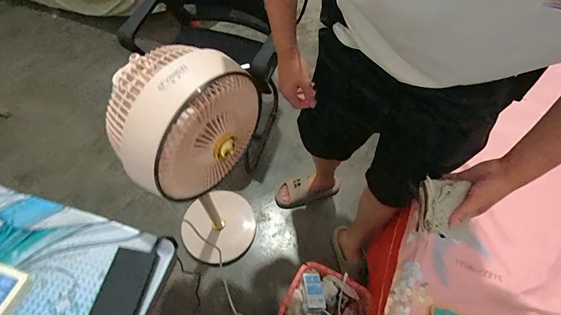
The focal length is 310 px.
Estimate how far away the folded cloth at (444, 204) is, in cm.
52.3
